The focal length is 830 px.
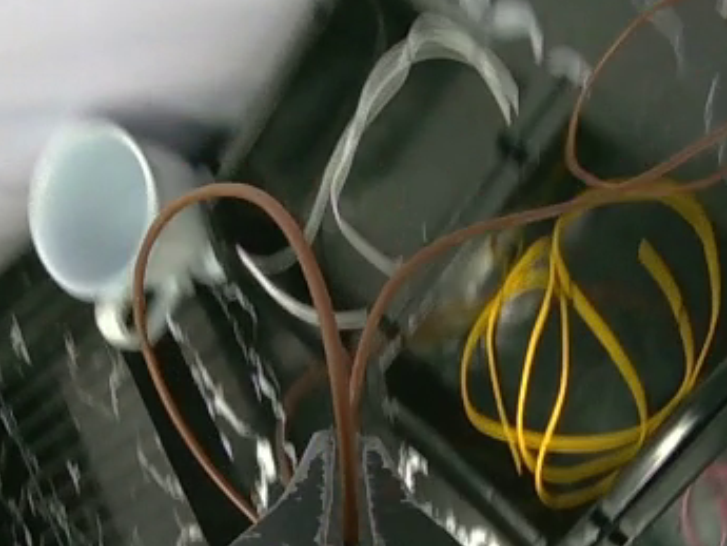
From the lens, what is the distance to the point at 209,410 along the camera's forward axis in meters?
0.498

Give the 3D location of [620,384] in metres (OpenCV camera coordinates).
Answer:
(0.119, 0.052, 0.380)

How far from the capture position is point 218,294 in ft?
1.633

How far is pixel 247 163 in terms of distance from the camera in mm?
412

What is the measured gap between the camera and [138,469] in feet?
1.717

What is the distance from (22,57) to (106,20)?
0.040 m

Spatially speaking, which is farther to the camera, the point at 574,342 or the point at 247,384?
the point at 247,384

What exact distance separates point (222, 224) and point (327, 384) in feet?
0.354

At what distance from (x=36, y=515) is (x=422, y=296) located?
36.8 cm

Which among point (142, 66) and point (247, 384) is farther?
point (247, 384)

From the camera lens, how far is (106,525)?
0.536 m

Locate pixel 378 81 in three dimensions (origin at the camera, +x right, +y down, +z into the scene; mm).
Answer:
(7, -99, 438)

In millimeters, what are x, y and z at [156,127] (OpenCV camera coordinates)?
(-114, -79, 460)

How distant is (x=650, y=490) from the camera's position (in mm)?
299

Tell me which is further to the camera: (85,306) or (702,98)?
(85,306)

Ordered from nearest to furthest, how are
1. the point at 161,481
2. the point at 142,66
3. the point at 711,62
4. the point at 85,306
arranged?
the point at 711,62 → the point at 142,66 → the point at 161,481 → the point at 85,306

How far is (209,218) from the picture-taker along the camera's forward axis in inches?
16.65

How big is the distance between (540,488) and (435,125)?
190mm

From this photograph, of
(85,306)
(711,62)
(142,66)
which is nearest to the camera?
(711,62)

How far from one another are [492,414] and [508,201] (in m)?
0.121

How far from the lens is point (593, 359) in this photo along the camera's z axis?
15.21 inches

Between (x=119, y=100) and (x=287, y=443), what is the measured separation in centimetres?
20.7

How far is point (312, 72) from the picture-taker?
1.325 ft
